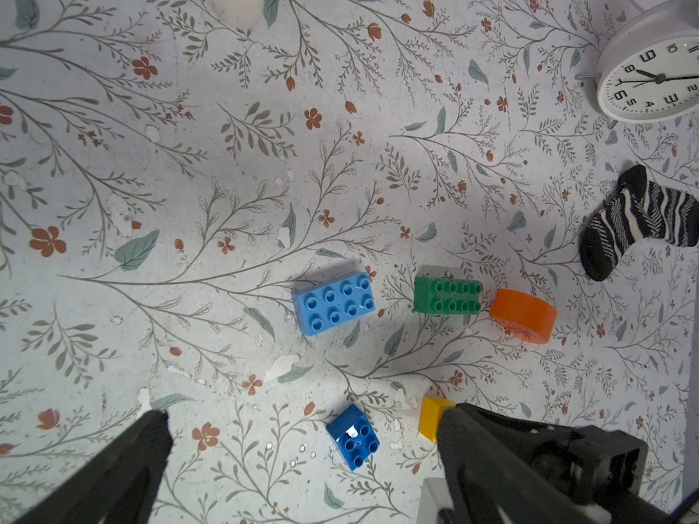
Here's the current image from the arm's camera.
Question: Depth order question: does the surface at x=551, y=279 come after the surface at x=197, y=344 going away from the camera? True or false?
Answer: true

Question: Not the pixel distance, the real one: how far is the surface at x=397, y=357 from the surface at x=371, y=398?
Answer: approximately 4.2 centimeters

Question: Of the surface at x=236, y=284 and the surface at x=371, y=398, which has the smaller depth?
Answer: the surface at x=236, y=284

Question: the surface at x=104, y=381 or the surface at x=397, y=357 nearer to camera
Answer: the surface at x=104, y=381

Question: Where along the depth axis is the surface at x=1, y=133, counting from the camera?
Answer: approximately 15.2 centimeters

